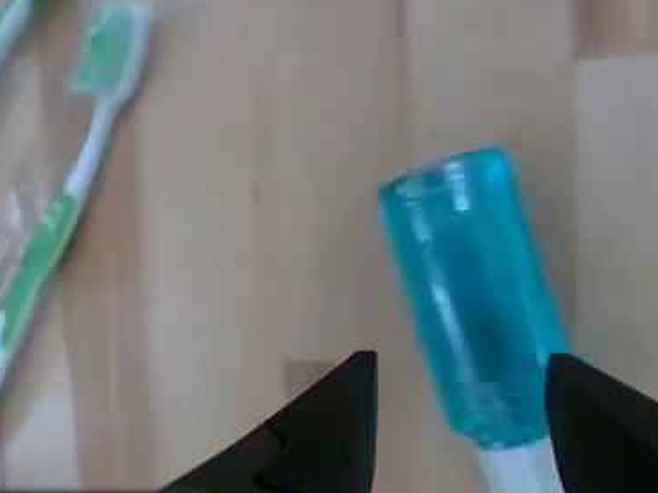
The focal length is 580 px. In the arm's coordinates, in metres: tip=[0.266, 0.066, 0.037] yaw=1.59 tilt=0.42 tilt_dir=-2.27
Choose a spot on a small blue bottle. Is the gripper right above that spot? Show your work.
Small blue bottle: at (488, 327)
Where the gripper would land: (487, 348)
Offset right in the picture ≈ 0.000 m
Offset up in the picture ≈ 0.005 m
Picture right, in the arm's axes = (cos(yaw), sin(yaw)) = (cos(1.59), sin(1.59)) = (-0.019, 1.000)
Picture up, in the arm's axes = (-sin(yaw), cos(yaw)) = (-1.000, -0.019)
Move = offset right × picture right + offset up × picture up = 0.000 × (-0.019, 1.000) + 0.005 × (-1.000, -0.019) = (-0.005, 0.000) m
Goal = tip + move = (0.266, 0.066) + (-0.005, 0.000) = (0.261, 0.066) m
Length of the move = √((-0.005)² + 0.000²) = 0.005 m
Lined up (within 0.02 m)? 0.005 < 0.02, so yes
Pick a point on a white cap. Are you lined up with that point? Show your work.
White cap: at (520, 470)
Where the gripper would land: (487, 348)
Offset right in the picture ≈ 0.006 m
Offset up in the picture ≈ -0.030 m
Picture right, in the arm's axes = (cos(yaw), sin(yaw)) = (cos(1.59), sin(1.59)) = (-0.019, 1.000)
Picture up, in the arm's axes = (-sin(yaw), cos(yaw)) = (-1.000, -0.019)
Move = offset right × picture right + offset up × picture up = 0.006 × (-0.019, 1.000) + (-0.030) × (-1.000, -0.019) = (0.030, 0.007) m
Goal = tip + move = (0.266, 0.066) + (0.030, 0.007) = (0.296, 0.073) m
Length of the move = √(0.030² + 0.007²) = 0.031 m
Lined up (within 0.02 m)? 0.031 ≥ 0.02, so no
